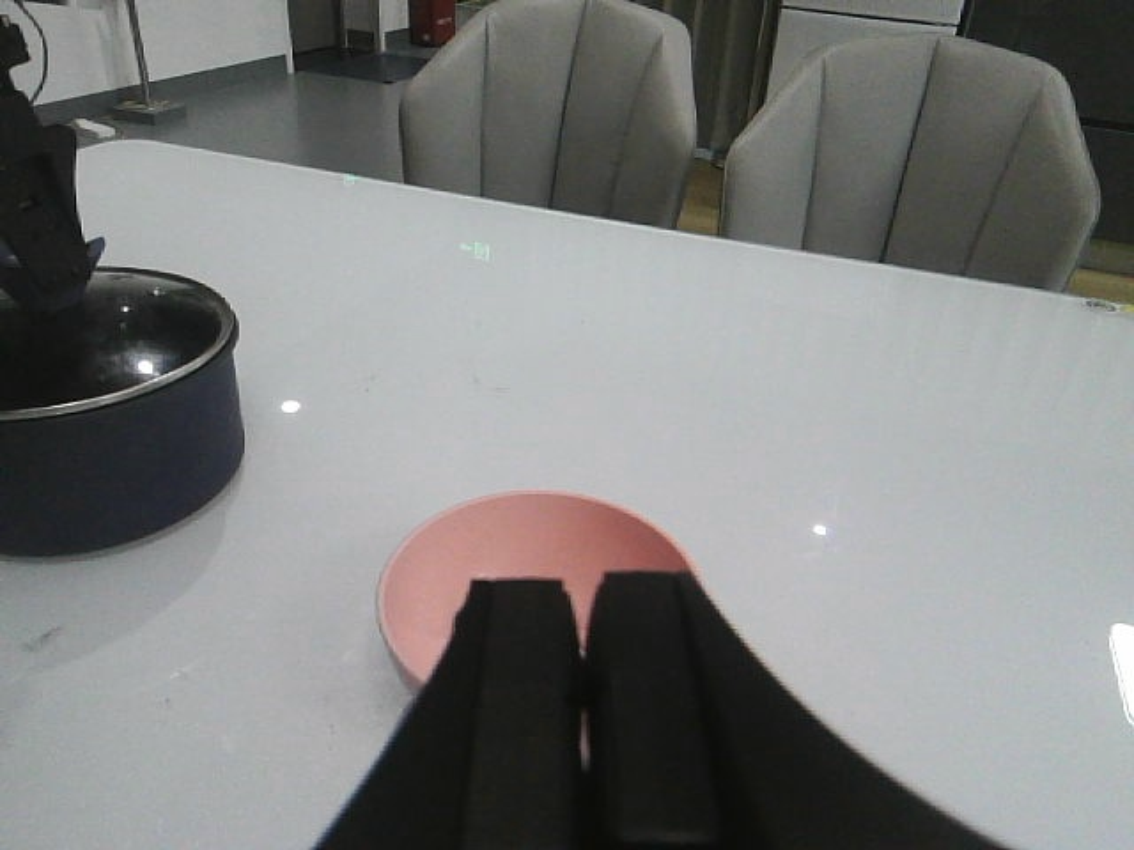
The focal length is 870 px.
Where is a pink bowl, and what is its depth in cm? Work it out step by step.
Position in the image: (569, 539)
Edges: (378, 613), (658, 530)
Size in the image = sqrt((658 - 378)**2 + (613 - 530)**2) = 292 px
Actual size ~ 13.7 cm
Depth = focal length * actual size / size in the image = 870 * 13.7 / 292 = 40.8 cm
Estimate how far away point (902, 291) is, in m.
0.823
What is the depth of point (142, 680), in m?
0.384
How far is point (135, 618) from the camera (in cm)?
41.6
